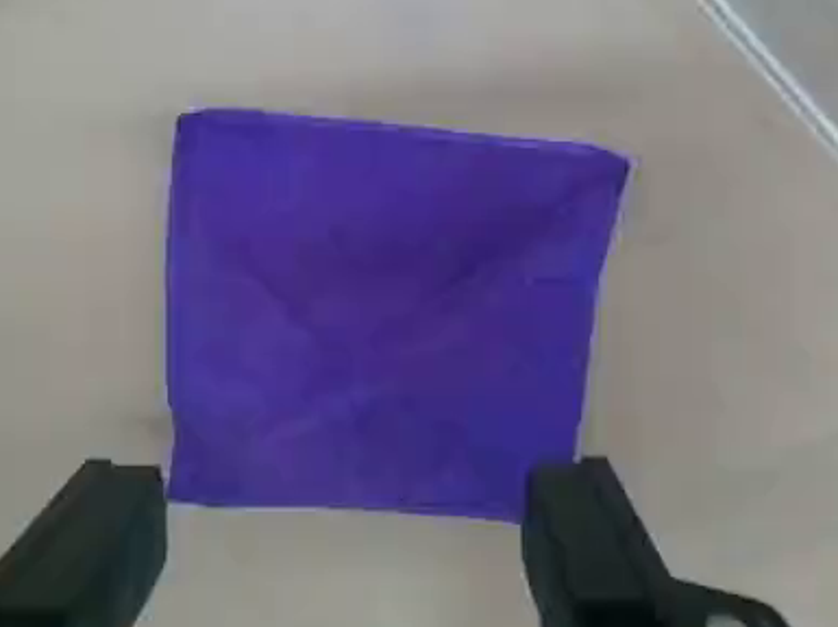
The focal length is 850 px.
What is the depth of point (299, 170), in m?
0.542
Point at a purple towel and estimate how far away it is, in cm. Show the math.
Position in the image: (381, 288)
Edge pixels: (169, 302), (589, 342)
Apparent span = sqrt((589 - 169)**2 + (342 - 302)**2) = 422 px
Physical span ~ 28.8 cm
Distance = focal length * physical span / apparent span = 850 * 28.8 / 422 = 58.0 cm
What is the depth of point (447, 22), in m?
0.524
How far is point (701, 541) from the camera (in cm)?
63.3
